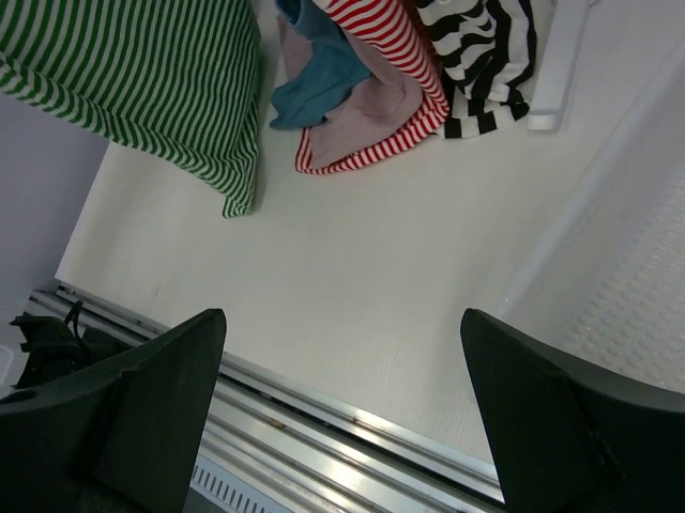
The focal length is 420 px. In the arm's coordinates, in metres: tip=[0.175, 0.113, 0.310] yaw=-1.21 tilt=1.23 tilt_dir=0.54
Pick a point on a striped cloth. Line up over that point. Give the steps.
Striped cloth: at (153, 75)
Spot straight below the gripper: (483, 367)
Error right in the image ~ -0.286 m
Error up in the image ~ 0.311 m
Image right, in the arm's axes = (cos(yaw), sin(yaw)) = (cos(-1.21), sin(-1.21)) = (0.353, -0.936)
Image up, in the arm's axes = (-sin(yaw), cos(yaw)) = (0.936, 0.353)
Move = error right * image right + error up * image up = -0.286 * (0.353, -0.936) + 0.311 * (0.936, 0.353) = (0.190, 0.377) m
New position = tip + move = (0.175, 0.113) + (0.190, 0.377) = (0.365, 0.490) m
Distance to move = sqrt(0.190**2 + 0.377**2) = 0.422 m
Lined up to begin with (within 0.02 m)? 0.422 >= 0.02, so no
